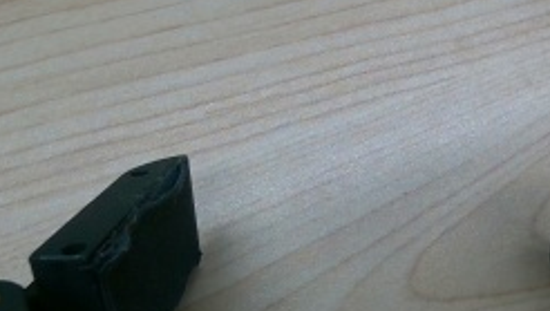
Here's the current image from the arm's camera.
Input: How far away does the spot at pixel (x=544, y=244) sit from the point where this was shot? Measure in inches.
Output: about 3.7 inches
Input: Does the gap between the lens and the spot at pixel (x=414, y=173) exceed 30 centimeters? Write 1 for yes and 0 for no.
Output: 0
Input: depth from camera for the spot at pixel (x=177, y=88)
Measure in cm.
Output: about 12.6 centimeters
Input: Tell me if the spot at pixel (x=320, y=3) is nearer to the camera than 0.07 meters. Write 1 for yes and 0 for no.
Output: 0
